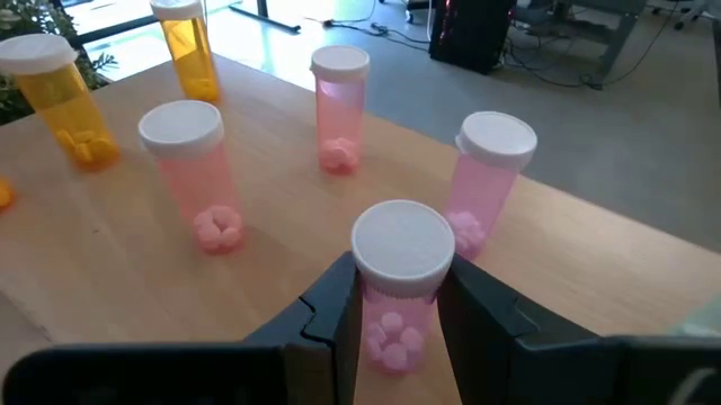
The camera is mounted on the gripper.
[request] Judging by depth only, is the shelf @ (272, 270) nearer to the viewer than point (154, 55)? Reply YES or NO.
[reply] YES
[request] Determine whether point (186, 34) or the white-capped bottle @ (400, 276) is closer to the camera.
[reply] white-capped bottle @ (400, 276)
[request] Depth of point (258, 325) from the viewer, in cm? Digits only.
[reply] 13.8
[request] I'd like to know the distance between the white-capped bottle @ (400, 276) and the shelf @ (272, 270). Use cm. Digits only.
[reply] 8.7
